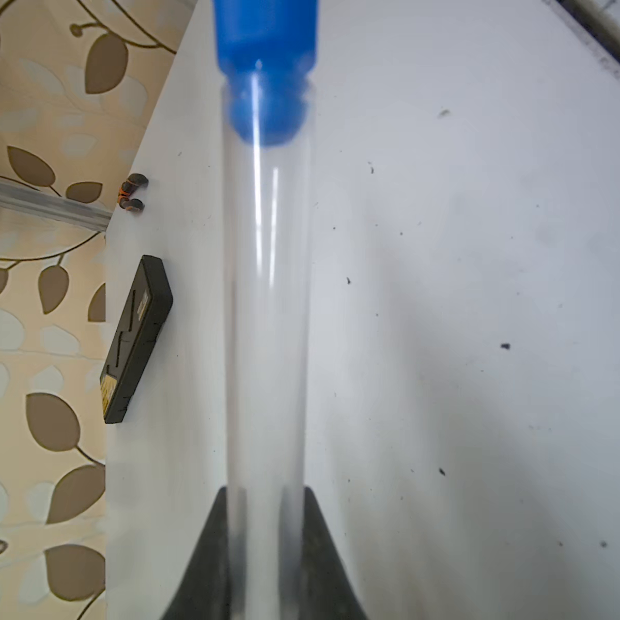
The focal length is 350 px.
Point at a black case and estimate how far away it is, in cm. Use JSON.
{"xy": [148, 300], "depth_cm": 42.0}
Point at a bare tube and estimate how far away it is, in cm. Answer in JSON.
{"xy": [258, 530], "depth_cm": 7.3}
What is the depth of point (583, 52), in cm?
12.8
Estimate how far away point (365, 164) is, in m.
0.205
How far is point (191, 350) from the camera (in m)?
0.366
